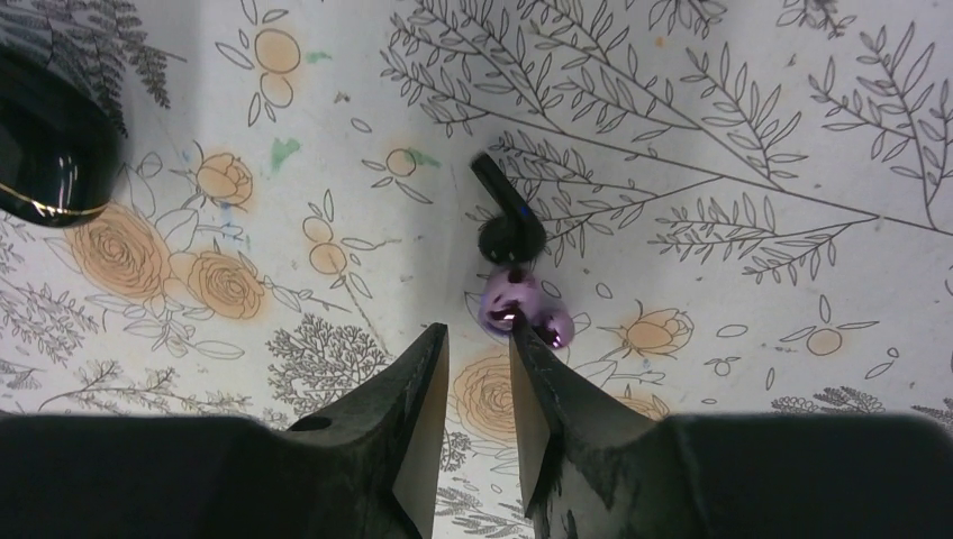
If I'm looking through this camera, how far away is the black earbud at (514, 233)? (in meters) Roughly is fine. Use a full sentence. -> From where the picture was taken, the black earbud at (514, 233) is about 0.14 meters away.
Side of the black earbud at (514, 233) with respect to the end effector: left or right? Use a full sentence. -> The lateral correction needed for the black earbud at (514, 233) is to the right.
